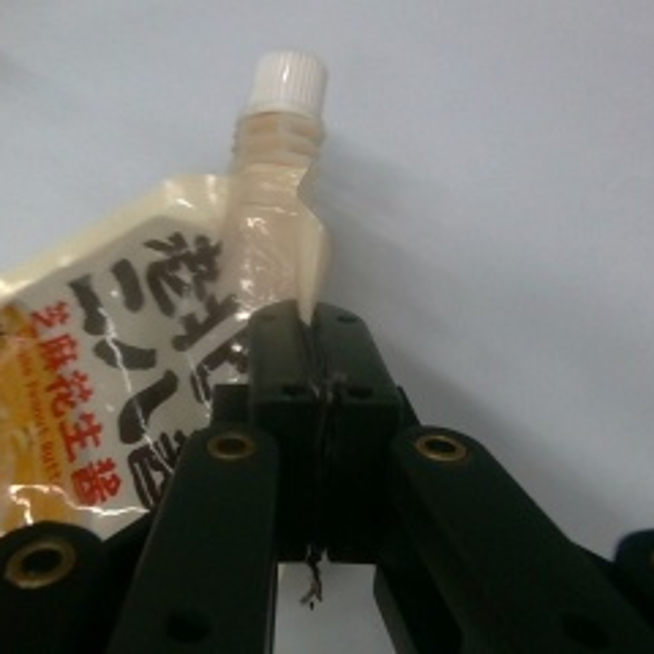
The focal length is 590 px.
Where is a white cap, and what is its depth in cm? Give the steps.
Location: (287, 88)
Edge pixels: (254, 81), (324, 86)
Size in pixels = √((324 − 254)² + (86 − 81)²) = 70 px
Physical size ≈ 1.6 cm
Depth = focal length × physical size / size in pixels = 590 × 1.6 / 70 = 13.5 cm
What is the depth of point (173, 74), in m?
0.184
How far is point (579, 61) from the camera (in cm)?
17.1
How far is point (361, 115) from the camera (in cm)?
17.0
